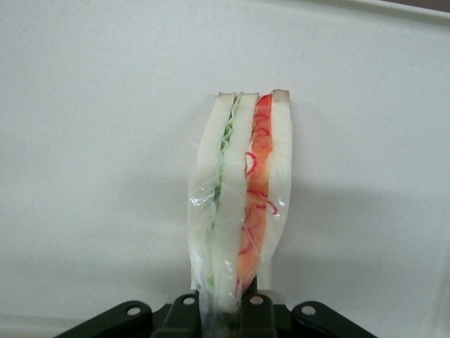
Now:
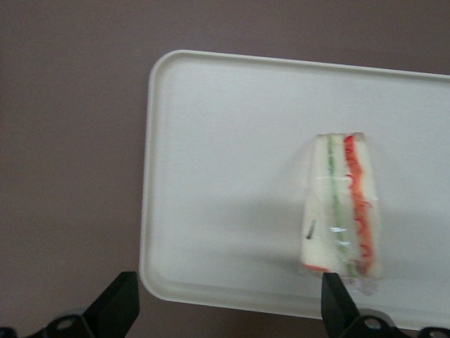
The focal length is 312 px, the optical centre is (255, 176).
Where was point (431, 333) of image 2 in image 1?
on the gripper
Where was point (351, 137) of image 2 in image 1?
[269, 97]
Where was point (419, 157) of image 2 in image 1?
[368, 131]
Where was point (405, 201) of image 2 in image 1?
[348, 194]
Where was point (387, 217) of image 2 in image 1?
[322, 218]
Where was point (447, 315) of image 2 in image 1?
out of view
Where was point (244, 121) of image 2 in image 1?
[102, 66]
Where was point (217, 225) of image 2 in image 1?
[67, 230]
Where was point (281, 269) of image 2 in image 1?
[169, 294]
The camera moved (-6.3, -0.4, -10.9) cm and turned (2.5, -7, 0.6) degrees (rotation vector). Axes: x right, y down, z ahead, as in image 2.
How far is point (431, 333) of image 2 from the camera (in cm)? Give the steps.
Match in image 1: it moves with the camera, so can't triangulate
Depth ≈ 9.7 cm
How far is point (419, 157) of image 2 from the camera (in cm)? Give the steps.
Match in image 1: (368, 131)
Lens distortion: small
With the camera's turn undone = (368, 131) rotated by (-2.5, 7, -0.6) degrees = (412, 141)
Shift in y = 141 − 157 = -16 px
Pixels from centre = 141 − 176 = -35 px
Depth = (focal length × move down − pixels from centre × move ahead) / shift = (312 × (-0.4) − (-35) × (-10.9)) / (-16) = (-124.8 − 381.5) / (-16) = -506.3 / (-16) = 31.6 cm
